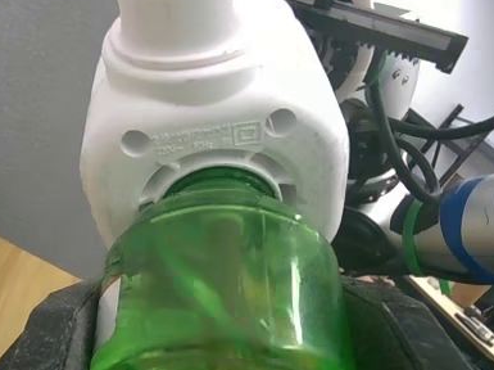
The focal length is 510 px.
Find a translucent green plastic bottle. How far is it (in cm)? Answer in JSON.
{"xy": [222, 338], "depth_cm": 6.9}
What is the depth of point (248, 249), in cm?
7.8
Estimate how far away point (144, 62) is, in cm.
8.5
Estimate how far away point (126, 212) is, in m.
0.101
